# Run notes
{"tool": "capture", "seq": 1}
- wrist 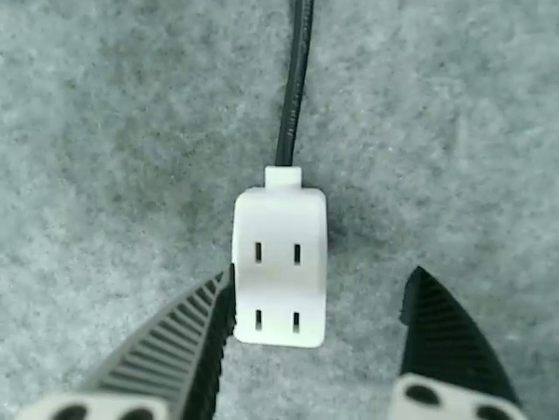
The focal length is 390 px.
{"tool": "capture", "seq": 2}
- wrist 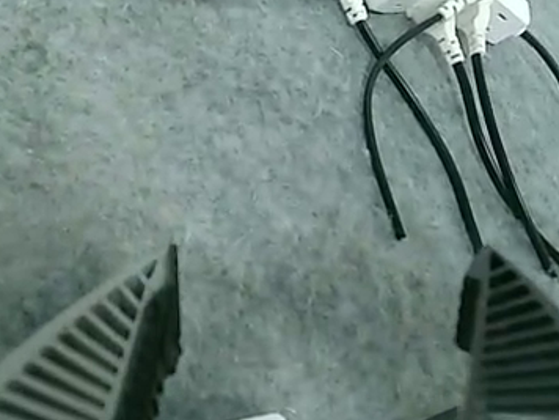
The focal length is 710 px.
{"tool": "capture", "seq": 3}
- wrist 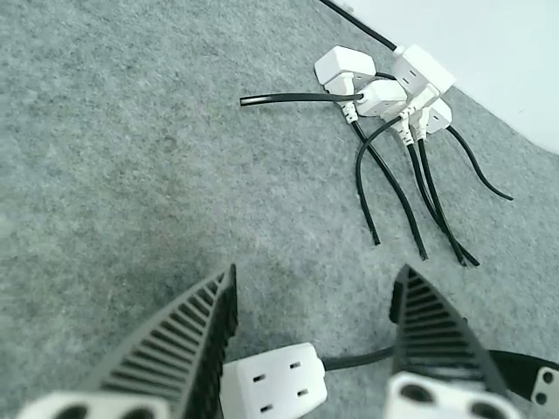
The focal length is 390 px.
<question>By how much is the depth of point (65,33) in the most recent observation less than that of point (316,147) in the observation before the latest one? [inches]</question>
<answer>3.0 inches</answer>
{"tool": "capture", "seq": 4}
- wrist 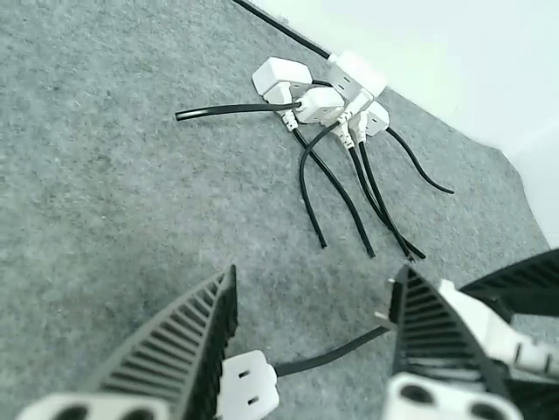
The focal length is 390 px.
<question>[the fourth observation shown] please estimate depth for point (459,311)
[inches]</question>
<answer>4.8 inches</answer>
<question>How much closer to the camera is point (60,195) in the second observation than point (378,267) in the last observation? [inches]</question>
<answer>4.7 inches</answer>
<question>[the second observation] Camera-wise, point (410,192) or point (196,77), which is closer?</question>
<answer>point (196,77)</answer>
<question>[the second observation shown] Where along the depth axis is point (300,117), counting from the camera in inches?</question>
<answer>11.4 inches</answer>
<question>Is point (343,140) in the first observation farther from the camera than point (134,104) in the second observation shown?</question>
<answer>no</answer>
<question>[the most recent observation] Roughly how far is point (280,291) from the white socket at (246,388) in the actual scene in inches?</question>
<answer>3.0 inches</answer>
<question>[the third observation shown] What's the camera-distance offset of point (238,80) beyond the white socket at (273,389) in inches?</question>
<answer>4.3 inches</answer>
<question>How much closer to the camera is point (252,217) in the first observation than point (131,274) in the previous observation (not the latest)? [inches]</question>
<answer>2.2 inches</answer>
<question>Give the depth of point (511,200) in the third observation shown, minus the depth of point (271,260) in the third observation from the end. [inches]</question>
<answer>9.0 inches</answer>
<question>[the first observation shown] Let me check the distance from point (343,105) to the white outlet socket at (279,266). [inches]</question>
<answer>2.2 inches</answer>
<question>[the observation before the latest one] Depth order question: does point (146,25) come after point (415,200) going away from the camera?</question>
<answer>no</answer>
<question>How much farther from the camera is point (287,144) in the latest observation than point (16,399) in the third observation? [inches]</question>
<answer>7.7 inches</answer>
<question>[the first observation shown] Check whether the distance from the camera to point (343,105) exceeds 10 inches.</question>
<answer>no</answer>
